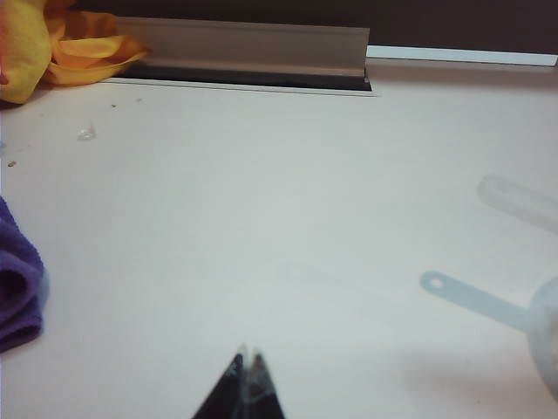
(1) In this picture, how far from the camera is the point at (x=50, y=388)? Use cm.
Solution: 20.6cm
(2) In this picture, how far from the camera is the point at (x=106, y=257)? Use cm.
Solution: 28.0cm
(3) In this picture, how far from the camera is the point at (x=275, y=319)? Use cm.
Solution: 24.3cm
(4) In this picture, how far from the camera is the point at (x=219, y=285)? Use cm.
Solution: 26.3cm
